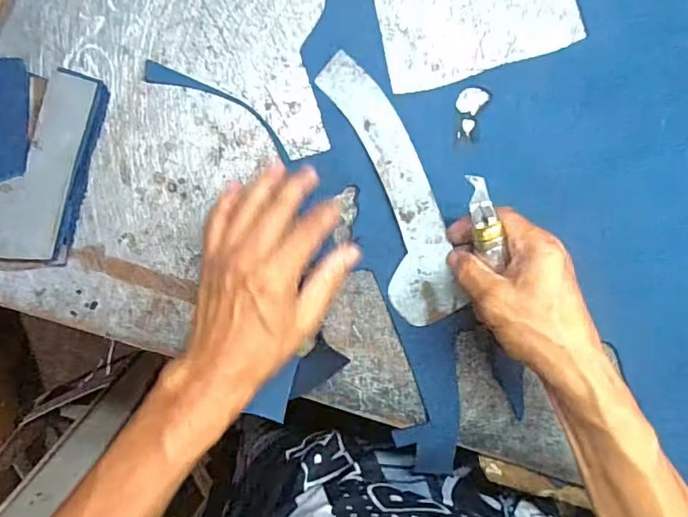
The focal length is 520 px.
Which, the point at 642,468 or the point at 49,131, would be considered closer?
the point at 642,468

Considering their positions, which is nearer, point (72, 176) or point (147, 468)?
point (147, 468)

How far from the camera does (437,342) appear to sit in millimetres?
415

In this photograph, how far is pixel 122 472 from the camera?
0.310 m

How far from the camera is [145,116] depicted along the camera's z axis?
15.70 inches

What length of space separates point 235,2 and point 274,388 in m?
0.295

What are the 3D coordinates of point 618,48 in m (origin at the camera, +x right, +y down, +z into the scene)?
(0.214, -0.164, 0.409)

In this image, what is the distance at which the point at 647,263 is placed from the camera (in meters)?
0.429

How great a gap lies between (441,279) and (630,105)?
0.204m

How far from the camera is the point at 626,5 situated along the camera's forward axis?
40.5 centimetres

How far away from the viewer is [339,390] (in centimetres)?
41.9

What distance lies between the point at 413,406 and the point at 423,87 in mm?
252

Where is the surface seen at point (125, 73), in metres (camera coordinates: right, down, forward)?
(-0.165, -0.140, 0.395)

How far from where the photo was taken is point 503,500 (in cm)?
49.8

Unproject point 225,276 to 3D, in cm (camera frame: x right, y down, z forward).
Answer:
(-7.5, 1.2, 33.3)

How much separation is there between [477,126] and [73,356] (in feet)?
4.374

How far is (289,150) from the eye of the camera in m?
0.405

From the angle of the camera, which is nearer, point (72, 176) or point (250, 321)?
point (250, 321)

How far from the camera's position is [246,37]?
39.6 cm

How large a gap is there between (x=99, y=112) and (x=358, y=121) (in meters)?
0.194

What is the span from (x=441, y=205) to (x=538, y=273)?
0.095 metres
